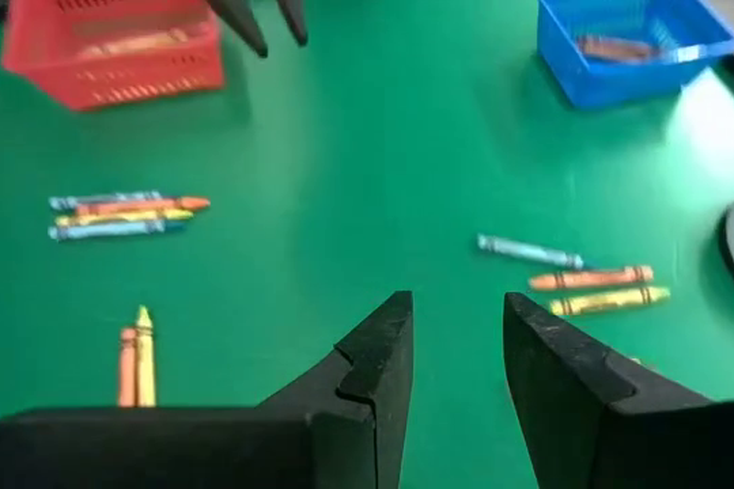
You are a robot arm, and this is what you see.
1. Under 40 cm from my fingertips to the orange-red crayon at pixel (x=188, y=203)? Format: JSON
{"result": true}
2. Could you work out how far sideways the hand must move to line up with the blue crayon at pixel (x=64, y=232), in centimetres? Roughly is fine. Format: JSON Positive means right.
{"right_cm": -27}
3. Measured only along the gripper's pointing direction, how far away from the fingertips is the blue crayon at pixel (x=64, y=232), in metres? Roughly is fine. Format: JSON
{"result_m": 0.20}
